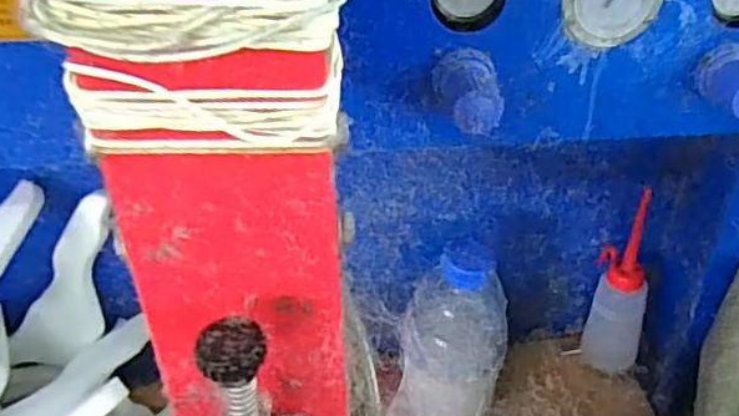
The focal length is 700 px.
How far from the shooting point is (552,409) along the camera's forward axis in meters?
0.62

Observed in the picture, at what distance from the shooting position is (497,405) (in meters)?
0.61

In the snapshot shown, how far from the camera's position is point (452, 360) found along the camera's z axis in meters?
0.55

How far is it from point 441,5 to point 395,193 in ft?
0.72

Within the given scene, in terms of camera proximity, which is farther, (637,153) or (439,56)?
(637,153)

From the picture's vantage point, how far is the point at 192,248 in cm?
20.5

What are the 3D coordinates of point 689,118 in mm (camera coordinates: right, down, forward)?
(204, -56, 425)

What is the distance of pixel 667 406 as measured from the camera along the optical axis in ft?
1.98

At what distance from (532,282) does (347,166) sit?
0.721ft

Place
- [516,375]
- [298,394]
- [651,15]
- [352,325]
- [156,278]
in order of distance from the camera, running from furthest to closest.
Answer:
[516,375] > [651,15] > [352,325] > [298,394] > [156,278]

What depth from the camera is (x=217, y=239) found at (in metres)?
0.20

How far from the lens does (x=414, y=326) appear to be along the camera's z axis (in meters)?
0.56

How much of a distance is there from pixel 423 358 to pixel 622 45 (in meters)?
0.29

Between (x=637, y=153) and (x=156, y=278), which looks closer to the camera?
(x=156, y=278)

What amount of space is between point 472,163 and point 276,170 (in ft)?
1.28

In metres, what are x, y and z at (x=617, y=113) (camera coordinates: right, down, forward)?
(0.154, -0.058, 0.419)

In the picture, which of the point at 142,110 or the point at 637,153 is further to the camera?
the point at 637,153

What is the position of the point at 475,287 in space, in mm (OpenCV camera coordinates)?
(80, 59, 524)

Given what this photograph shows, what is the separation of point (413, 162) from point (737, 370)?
0.925 feet

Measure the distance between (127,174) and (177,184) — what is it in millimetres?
12

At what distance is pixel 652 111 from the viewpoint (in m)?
0.42

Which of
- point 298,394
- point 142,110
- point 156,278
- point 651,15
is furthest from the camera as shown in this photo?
point 651,15

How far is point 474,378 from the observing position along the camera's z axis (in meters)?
0.55
